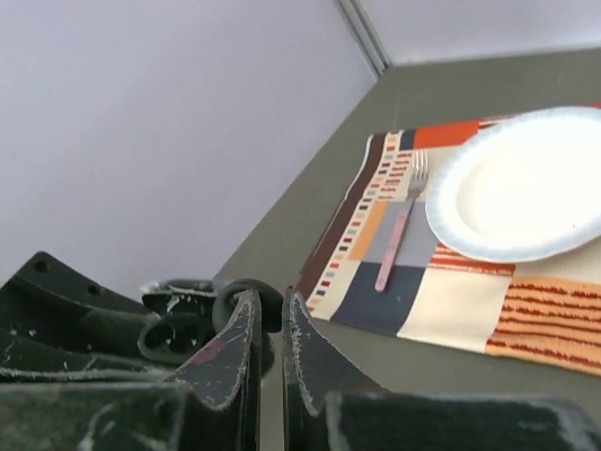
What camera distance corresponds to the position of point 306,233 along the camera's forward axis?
665 millimetres

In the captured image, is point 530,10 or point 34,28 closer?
point 34,28

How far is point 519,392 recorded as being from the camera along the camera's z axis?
365 mm

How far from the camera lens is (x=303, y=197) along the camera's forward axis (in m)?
0.73

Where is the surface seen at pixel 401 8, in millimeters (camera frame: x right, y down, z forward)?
(174, -373, 775)

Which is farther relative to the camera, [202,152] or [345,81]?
[345,81]

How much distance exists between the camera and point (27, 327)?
0.23 metres

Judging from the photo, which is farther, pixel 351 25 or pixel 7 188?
pixel 351 25

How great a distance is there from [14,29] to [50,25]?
0.04 meters

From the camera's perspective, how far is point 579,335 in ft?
1.18

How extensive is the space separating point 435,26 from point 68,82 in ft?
1.92

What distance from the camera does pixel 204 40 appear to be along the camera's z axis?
0.69 meters

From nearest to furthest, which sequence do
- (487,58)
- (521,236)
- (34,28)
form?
(521,236) < (34,28) < (487,58)

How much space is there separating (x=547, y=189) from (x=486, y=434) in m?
0.49

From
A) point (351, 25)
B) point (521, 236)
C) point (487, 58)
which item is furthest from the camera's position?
point (351, 25)

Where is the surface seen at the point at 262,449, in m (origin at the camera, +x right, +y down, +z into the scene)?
(-0.006, 0.035, 0.068)

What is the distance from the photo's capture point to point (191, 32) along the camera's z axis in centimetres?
67.8

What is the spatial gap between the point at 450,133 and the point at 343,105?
0.31 metres

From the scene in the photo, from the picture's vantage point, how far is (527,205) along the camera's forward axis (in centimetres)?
46.2

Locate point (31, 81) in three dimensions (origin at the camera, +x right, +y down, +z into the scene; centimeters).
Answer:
(-35.3, -18.8, 57.0)

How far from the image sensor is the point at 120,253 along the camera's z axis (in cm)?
68.2

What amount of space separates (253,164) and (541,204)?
476 millimetres

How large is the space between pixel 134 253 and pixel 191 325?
53.5 centimetres
